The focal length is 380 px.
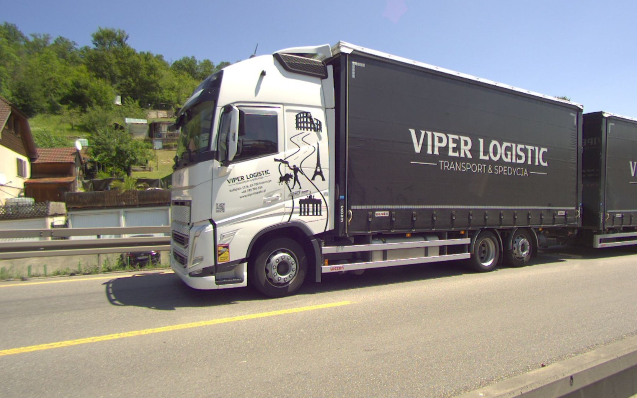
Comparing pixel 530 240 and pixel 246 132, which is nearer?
pixel 246 132

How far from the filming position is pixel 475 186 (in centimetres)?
816

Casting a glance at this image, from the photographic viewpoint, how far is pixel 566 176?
389 inches

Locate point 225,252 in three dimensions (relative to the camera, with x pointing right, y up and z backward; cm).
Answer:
(-172, -94, -693)

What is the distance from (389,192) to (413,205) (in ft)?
2.51

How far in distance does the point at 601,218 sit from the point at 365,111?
28.4 ft

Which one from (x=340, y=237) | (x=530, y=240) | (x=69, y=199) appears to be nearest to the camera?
(x=340, y=237)

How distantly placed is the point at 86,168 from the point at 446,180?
139 ft

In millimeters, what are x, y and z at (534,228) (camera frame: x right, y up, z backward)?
(5293, -697, -9292)

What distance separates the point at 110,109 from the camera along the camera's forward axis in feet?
175

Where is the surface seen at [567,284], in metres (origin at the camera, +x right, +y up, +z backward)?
(4.53, -1.50, -6.88)

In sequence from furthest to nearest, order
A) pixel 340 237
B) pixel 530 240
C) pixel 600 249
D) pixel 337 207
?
pixel 600 249 > pixel 530 240 > pixel 340 237 > pixel 337 207

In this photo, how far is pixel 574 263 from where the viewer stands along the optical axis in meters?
9.23

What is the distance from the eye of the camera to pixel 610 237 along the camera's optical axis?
37.8 ft

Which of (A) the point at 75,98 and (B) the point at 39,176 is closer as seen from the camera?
(B) the point at 39,176

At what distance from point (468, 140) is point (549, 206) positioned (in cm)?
334

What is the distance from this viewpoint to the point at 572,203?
10.1 m

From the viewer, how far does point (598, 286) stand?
679 centimetres

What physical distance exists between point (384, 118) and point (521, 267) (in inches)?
188

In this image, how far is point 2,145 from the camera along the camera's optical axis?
2529 cm

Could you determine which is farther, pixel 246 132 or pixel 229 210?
pixel 246 132

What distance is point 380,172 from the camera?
6670mm

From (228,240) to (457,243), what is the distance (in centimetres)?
465
